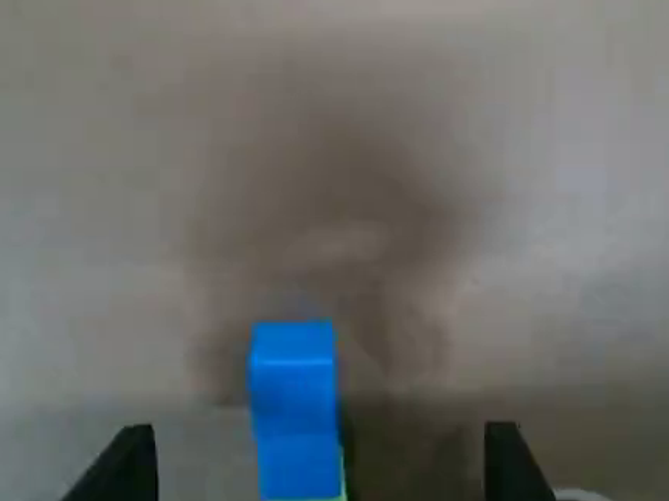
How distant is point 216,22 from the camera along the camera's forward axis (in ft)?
0.41

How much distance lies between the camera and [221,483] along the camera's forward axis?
0.17 metres

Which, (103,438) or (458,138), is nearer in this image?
(458,138)

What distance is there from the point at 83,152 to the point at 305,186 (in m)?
0.05

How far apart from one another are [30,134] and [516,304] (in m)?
0.12

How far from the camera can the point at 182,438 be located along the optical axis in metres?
0.16

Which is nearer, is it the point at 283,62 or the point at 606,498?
the point at 283,62

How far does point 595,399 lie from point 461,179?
0.07m

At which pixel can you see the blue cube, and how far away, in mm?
(291, 388), 130 mm

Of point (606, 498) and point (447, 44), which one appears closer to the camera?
point (447, 44)

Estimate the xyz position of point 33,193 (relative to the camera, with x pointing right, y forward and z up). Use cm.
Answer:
(-6.8, 13.8, 1.3)

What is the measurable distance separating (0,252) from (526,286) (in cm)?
12.7

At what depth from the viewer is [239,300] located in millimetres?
149

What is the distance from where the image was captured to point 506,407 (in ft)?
0.54

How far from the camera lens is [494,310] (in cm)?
15.3

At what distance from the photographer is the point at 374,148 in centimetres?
13.6

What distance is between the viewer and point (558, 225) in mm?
145

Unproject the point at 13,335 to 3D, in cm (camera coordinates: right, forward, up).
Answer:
(-7.9, 15.1, -2.1)
